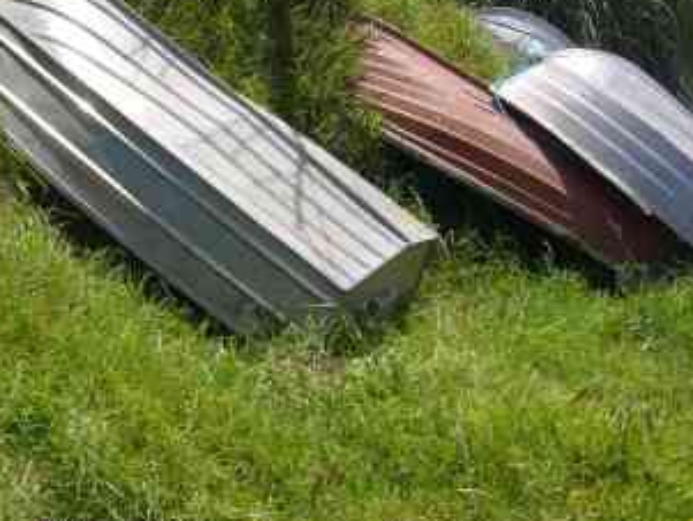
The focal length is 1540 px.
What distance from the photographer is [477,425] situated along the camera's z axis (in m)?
3.92

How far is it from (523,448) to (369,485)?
0.47m

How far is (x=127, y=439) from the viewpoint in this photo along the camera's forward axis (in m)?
3.34

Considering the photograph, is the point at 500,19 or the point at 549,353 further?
the point at 500,19

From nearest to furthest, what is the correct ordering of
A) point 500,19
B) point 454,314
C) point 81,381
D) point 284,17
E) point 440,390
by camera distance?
1. point 81,381
2. point 440,390
3. point 454,314
4. point 284,17
5. point 500,19

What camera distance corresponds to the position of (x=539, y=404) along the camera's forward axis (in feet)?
13.5

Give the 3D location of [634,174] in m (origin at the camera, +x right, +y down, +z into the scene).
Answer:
(1.01, -0.30, 5.42)

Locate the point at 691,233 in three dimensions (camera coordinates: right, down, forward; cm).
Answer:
(120, -9, 539)

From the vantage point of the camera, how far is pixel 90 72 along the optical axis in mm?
4439

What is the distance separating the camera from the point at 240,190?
4.34m

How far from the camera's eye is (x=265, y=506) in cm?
337

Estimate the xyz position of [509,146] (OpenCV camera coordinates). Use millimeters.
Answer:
(583, -407, 5511)

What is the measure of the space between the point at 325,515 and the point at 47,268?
998mm

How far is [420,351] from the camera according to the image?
4.40 metres

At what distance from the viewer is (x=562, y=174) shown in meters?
5.52

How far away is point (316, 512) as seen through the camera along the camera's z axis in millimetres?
3433

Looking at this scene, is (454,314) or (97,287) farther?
(454,314)

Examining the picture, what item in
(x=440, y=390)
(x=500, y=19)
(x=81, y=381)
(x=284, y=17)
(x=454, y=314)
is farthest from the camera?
(x=500, y=19)

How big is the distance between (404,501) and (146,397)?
2.14 feet

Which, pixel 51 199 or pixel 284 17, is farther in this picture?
pixel 284 17

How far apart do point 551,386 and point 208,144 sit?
1.19 meters

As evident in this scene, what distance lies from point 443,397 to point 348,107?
75.7 inches

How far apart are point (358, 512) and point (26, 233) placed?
123 centimetres
